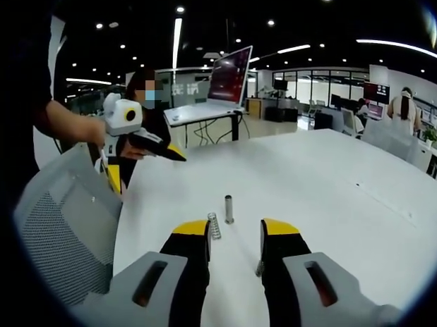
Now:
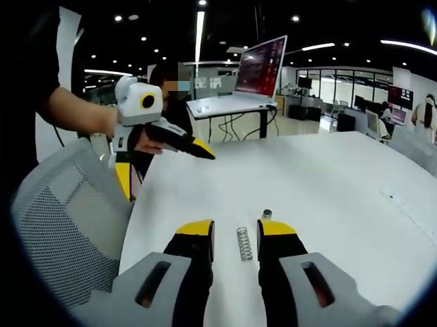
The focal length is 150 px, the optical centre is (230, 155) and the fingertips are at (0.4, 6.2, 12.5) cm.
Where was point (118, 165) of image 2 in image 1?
[112, 168]
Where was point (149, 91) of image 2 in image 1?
[131, 107]
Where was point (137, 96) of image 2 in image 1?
[122, 111]
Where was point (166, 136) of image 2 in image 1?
[146, 143]
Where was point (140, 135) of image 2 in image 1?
[125, 143]
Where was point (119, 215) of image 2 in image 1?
[109, 216]
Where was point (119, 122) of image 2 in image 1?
[107, 132]
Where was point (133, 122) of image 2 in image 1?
[119, 133]
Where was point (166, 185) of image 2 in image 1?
[150, 188]
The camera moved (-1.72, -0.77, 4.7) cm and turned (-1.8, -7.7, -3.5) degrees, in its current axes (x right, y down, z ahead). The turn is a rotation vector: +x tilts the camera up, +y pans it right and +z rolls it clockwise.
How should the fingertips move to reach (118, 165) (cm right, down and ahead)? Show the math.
Same point in image 1: (112, 168)
Lens distortion: too large to triangulate
Depth ≈ 14.8 cm
Right of the camera ≈ -13.8 cm
Down from the camera ≈ 1.2 cm
From the fingertips = (right, down, depth) - fingertips = (-13.8, 1.2, 14.8) - (0.4, 6.2, 12.5) = (-14.2, -5.0, 2.3) cm
Between the fingers? no
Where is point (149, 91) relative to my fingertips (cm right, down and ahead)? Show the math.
Same point in image 1: (131, 107)
Lens distortion: too large to triangulate
Depth ≈ 19.2 cm
Right of the camera ≈ -12.5 cm
Down from the camera ≈ -9.8 cm
From the fingertips = (right, down, depth) - fingertips = (-12.5, -9.8, 19.2) - (0.4, 6.2, 12.5) = (-12.9, -16.0, 6.7) cm
Between the fingers? no
